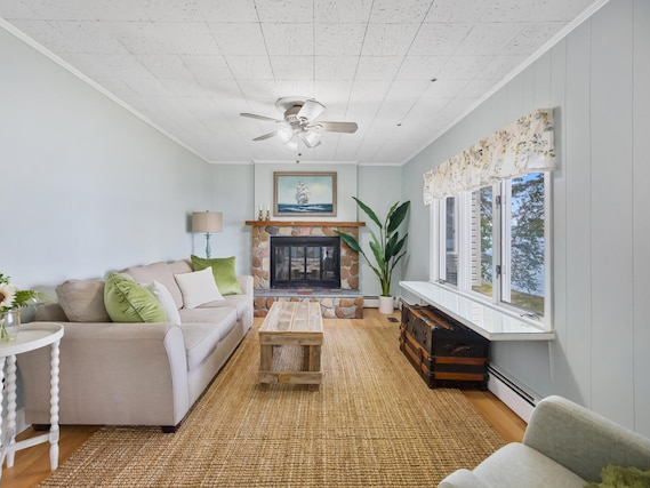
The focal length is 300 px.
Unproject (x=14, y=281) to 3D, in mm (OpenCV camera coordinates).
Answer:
(-1904, 231, 1748)

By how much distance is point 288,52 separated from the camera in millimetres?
2039

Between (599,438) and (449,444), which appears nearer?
(599,438)

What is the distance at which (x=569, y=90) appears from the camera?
6.06 ft

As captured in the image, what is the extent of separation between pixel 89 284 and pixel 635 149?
3.19m

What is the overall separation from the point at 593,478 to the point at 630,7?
6.63ft

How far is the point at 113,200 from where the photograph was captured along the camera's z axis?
266 centimetres

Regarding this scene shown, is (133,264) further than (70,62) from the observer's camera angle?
Yes

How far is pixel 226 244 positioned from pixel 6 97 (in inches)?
138

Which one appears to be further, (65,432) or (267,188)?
(267,188)

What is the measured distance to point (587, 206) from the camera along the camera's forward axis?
1.72 meters

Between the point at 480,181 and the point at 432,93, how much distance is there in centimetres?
87

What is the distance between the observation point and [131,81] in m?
2.39

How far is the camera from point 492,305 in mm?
2627

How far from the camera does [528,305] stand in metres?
2.33

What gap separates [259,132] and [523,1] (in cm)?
267

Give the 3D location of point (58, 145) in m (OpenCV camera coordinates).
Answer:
(-1.91, -0.70, 2.06)

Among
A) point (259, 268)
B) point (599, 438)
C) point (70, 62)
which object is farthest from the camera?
point (259, 268)

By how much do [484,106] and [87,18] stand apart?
9.79 feet

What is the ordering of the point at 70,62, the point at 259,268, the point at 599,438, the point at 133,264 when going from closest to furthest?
the point at 599,438 < the point at 70,62 < the point at 133,264 < the point at 259,268

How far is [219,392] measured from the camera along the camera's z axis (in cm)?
234

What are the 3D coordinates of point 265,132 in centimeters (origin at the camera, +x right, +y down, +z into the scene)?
(-72, -134, 360)

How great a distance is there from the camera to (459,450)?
5.91ft
